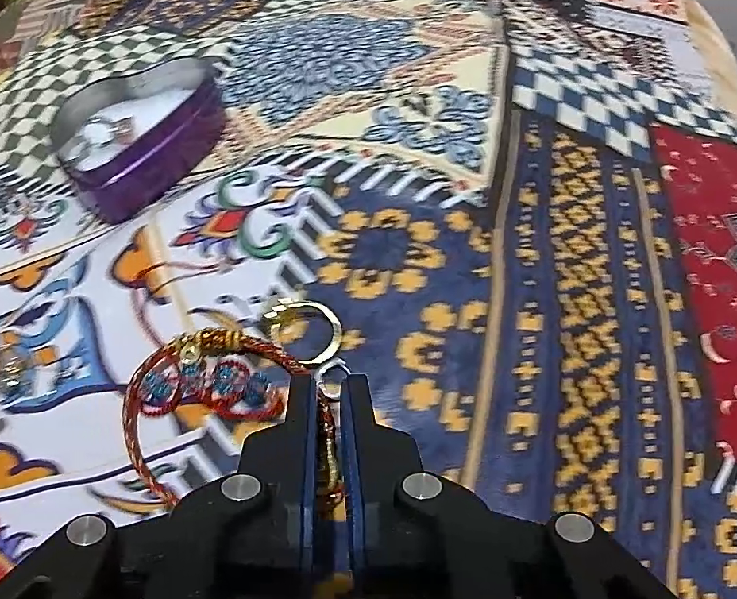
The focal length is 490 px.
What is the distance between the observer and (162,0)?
1.347 feet

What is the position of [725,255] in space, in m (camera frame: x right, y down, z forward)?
(0.171, -0.017, 0.188)

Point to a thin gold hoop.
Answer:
(307,334)

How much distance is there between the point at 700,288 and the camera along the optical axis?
0.176 m

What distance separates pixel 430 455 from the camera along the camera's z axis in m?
0.119

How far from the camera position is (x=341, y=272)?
0.159 meters

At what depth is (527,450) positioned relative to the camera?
0.118 meters

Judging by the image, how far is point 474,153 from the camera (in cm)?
19.6

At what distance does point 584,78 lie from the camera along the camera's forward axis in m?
0.253

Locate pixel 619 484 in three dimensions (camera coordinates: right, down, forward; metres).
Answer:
(0.073, 0.053, 0.120)

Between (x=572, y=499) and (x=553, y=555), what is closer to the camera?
(x=553, y=555)

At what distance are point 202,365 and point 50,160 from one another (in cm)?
21.9

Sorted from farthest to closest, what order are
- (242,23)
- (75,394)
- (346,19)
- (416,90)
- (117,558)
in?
(242,23)
(346,19)
(416,90)
(75,394)
(117,558)

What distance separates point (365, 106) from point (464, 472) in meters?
0.170

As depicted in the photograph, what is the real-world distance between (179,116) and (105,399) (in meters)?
0.146

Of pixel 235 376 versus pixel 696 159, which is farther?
pixel 696 159

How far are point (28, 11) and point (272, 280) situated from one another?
3.733ft

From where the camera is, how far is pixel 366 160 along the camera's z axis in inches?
7.39
